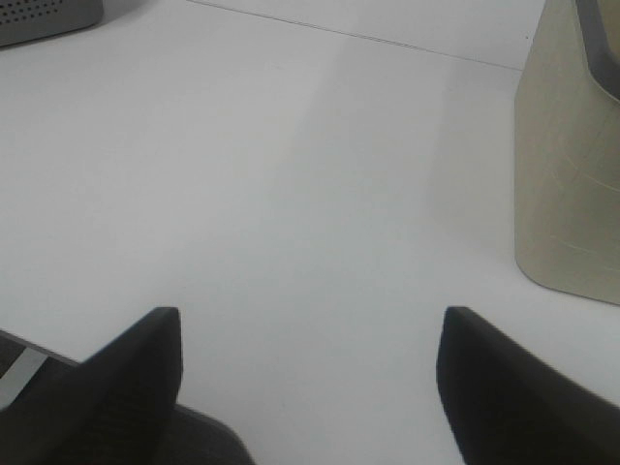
What is the depth gap between the gripper fingertips and the beige basket at (572, 174), along the approach direction only? Tell me briefly.

Still 23.0 centimeters.

left or right of the gripper, the beige basket at (572, 174)? Tell me briefly.

Right for the beige basket at (572, 174).

